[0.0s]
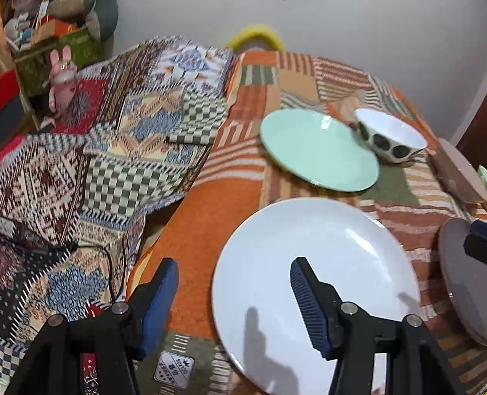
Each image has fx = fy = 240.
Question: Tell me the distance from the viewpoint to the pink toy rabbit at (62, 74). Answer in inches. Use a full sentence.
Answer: From the lens, the pink toy rabbit at (62, 74) is about 18.7 inches away.

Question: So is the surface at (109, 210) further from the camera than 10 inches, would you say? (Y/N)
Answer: Y

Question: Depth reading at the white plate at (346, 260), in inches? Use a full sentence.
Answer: The white plate at (346, 260) lies at roughly 8.1 inches from the camera.

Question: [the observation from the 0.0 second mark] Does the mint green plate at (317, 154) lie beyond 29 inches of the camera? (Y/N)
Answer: N

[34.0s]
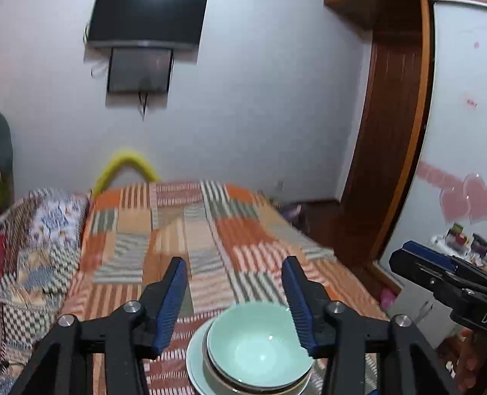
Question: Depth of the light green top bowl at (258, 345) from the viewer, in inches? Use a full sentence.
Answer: In camera coordinates, the light green top bowl at (258, 345) has a depth of 11.6 inches.

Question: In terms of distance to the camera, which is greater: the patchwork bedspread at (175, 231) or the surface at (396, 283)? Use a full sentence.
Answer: Of the patchwork bedspread at (175, 231) and the surface at (396, 283), the more remote from the camera is the surface at (396, 283).

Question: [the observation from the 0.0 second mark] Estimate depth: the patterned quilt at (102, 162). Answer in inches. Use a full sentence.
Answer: The z-distance from the camera to the patterned quilt at (102, 162) is 14.6 inches.

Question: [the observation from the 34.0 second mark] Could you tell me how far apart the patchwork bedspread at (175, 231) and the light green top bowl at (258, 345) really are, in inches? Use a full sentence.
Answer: Measured point to point, the patchwork bedspread at (175, 231) and the light green top bowl at (258, 345) are 18.4 inches apart.

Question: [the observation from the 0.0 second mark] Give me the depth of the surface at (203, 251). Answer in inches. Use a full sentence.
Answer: The surface at (203, 251) is at a depth of 8.5 inches.

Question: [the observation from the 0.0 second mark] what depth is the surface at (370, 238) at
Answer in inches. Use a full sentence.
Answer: The surface at (370, 238) has a depth from the camera of 8.5 inches.

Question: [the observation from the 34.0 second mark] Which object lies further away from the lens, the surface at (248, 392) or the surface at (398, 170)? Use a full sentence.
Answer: Of the surface at (248, 392) and the surface at (398, 170), the one with the larger depth is the surface at (398, 170).

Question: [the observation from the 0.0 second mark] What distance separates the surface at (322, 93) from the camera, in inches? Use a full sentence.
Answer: Relative to the camera, the surface at (322, 93) sits at a depth of 23.3 inches.

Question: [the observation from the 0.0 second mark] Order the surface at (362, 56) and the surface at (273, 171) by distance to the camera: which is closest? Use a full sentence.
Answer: Of the surface at (362, 56) and the surface at (273, 171), the camera is closer to the surface at (273, 171).

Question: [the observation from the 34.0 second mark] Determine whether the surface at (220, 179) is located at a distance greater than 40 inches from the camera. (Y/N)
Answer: Y

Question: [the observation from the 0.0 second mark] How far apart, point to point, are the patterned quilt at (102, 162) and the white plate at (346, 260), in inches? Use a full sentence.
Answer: The straight-line distance between the patterned quilt at (102, 162) and the white plate at (346, 260) is 16.3 inches.

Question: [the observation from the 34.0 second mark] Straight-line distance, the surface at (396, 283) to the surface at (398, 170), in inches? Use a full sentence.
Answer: The real-world distance between the surface at (396, 283) and the surface at (398, 170) is approximately 41.4 inches.

